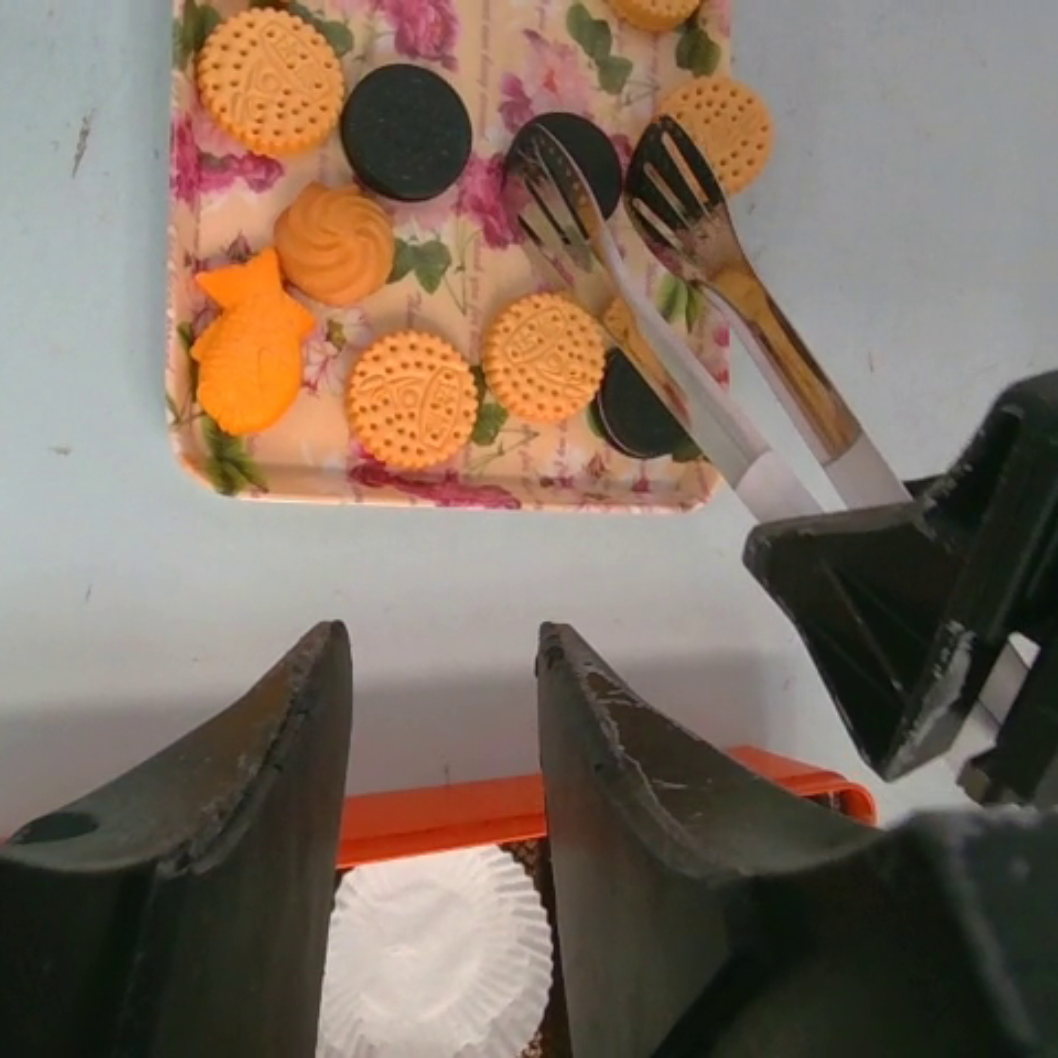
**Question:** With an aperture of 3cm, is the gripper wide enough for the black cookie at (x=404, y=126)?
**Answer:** No.

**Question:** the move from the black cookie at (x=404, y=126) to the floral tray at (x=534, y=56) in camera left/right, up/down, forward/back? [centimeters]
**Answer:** Right 4.8cm, up 4.1cm, forward 3.3cm.

